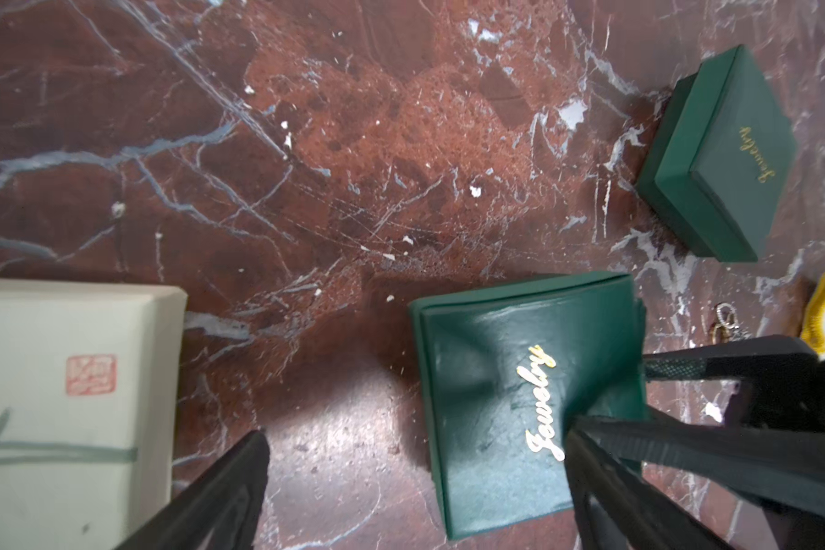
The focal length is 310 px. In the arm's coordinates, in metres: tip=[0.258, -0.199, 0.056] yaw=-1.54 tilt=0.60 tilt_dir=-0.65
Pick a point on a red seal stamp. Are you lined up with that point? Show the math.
Red seal stamp: at (89, 369)
Where the gripper would land if it went straight down: (378, 394)
Error right in the picture ≈ -0.079 m
Error up in the picture ≈ 0.030 m
Picture right, in the arm's axes = (cos(yaw), sin(yaw)) = (cos(-1.54), sin(-1.54)) = (0.031, -1.000)
Picture up, in the arm's axes = (-sin(yaw), cos(yaw)) = (1.000, 0.031)
Move = error right × picture right + error up × picture up = -0.079 × (0.031, -1.000) + 0.030 × (1.000, 0.031) = (0.028, 0.080) m
Target = tip + move = (0.258, -0.199) + (0.028, 0.080) = (0.286, -0.119) m
Length of the move = √(0.028² + 0.080²) = 0.085 m
Lined up (within 0.02 m)? 0.085 ≥ 0.02, so no
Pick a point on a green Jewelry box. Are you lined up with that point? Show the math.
Green Jewelry box: at (718, 163)
Where the gripper would land if it went straight down: (378, 394)
Error right in the picture ≈ 0.177 m
Error up in the picture ≈ 0.106 m
Picture right, in the arm's axes = (cos(yaw), sin(yaw)) = (cos(-1.54), sin(-1.54)) = (0.031, -1.000)
Picture up, in the arm's axes = (-sin(yaw), cos(yaw)) = (1.000, 0.031)
Move = error right × picture right + error up × picture up = 0.177 × (0.031, -1.000) + 0.106 × (1.000, 0.031) = (0.111, -0.174) m
Target = tip + move = (0.258, -0.199) + (0.111, -0.174) = (0.369, -0.373) m
Length of the move = √(0.111² + (-0.174)²) = 0.206 m
Lined up (within 0.02 m)? 0.206 ≥ 0.02, so no
